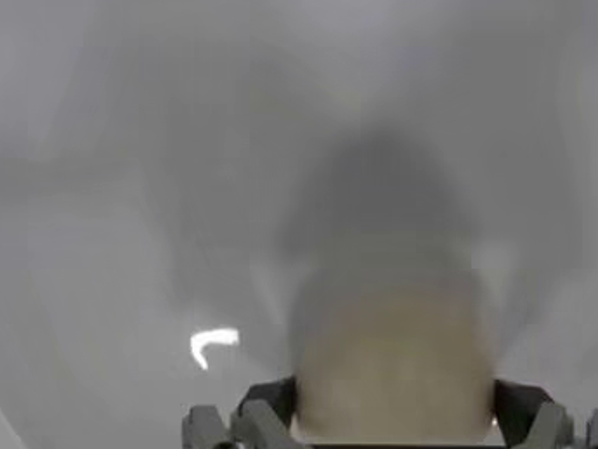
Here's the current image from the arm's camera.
Q1. Give me the range from the camera to point 415,271. Tell me briefly.
A1. The depth is 23.4 cm.

Q2. Give me the range from the camera to point 283,188. Tell me briefly.
A2. The depth is 23.6 cm.

Q3. Give me the range from the camera to point 160,132. Tell me briefly.
A3. The depth is 23.4 cm.

